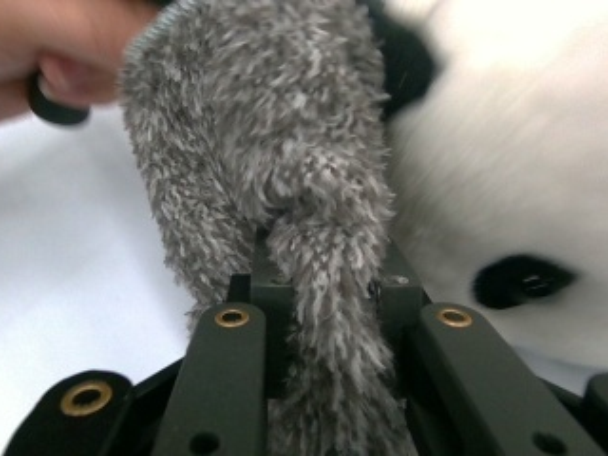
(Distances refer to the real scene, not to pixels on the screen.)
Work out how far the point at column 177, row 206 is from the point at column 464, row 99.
Looks like 7.9 cm.
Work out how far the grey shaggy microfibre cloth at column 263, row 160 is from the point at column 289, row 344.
Looks like 3.8 cm.
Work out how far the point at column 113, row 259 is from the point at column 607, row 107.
Looks like 21.4 cm.
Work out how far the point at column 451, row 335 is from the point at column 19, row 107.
Looks like 18.5 cm.
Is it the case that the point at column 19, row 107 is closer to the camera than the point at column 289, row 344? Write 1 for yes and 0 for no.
0
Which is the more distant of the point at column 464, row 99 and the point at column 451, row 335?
The point at column 464, row 99 is the farther one.
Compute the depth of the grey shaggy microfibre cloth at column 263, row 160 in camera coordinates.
I'd estimate 8.7 cm.
